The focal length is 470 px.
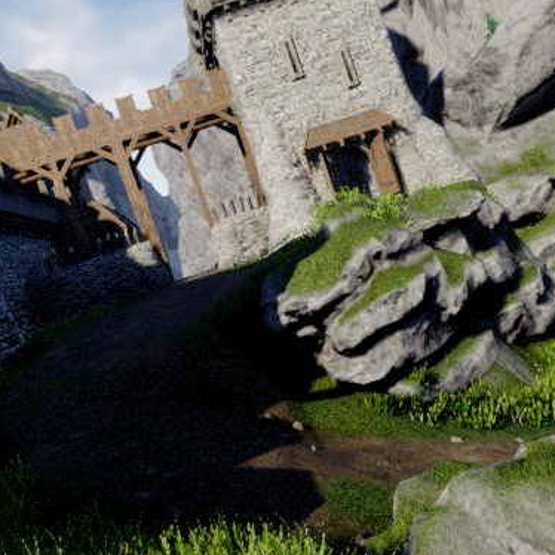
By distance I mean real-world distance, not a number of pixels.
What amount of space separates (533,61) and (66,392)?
3363cm

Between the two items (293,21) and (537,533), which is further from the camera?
(293,21)

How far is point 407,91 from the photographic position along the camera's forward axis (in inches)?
1128

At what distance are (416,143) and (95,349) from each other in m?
21.5

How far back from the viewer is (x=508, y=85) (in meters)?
31.8

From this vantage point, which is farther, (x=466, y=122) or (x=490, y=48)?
(x=466, y=122)

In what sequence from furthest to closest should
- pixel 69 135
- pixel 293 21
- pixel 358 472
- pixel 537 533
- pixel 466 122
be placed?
pixel 466 122
pixel 69 135
pixel 293 21
pixel 358 472
pixel 537 533

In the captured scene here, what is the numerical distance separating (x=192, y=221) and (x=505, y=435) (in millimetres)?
71529

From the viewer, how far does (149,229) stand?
30180 mm

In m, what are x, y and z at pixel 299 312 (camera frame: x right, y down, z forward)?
(0.65, 1.02, 14.17)

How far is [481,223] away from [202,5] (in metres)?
19.7

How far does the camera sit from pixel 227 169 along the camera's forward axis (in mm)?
62309

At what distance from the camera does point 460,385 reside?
15.3 metres

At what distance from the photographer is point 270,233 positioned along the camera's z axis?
28718 mm

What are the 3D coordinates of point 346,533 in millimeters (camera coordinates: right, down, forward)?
(1125, 4145, 7829)

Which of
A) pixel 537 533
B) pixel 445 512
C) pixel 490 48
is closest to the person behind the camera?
pixel 537 533

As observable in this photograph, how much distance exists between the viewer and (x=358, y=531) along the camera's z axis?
7914 mm

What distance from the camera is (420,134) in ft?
92.4

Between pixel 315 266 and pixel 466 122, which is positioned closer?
pixel 315 266

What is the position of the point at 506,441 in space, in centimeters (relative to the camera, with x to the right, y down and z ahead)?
(566, 403, 1180)

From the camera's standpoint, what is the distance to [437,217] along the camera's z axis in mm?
17263

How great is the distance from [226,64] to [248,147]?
5145 millimetres

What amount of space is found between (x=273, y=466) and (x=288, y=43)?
2501 centimetres
